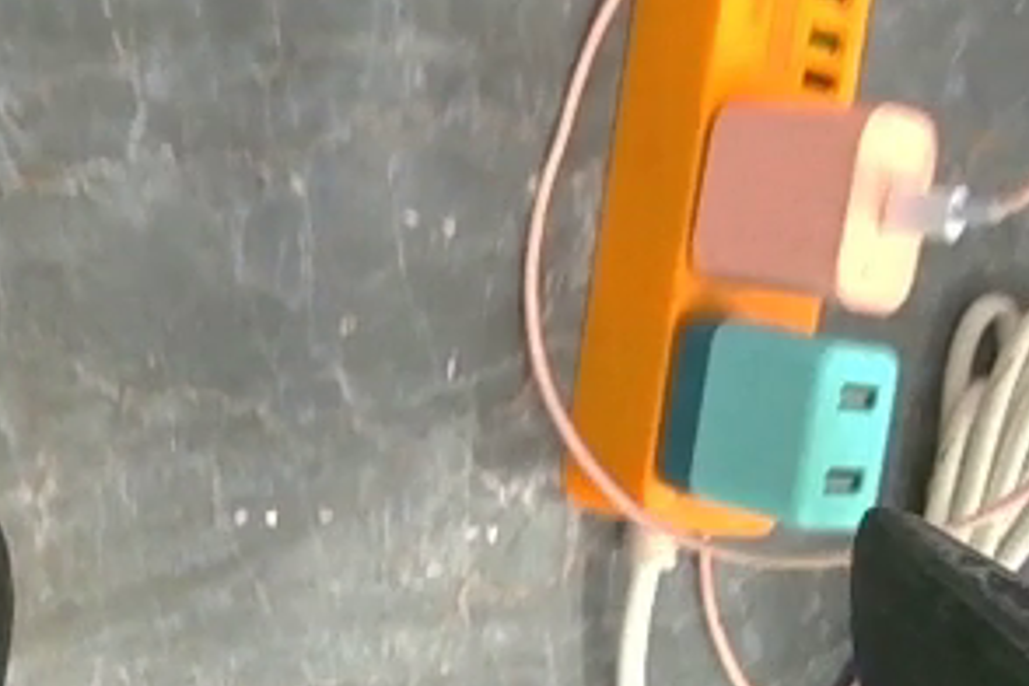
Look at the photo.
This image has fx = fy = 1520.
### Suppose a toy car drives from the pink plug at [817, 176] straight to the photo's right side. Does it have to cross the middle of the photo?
no

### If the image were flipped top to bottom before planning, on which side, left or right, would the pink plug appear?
right

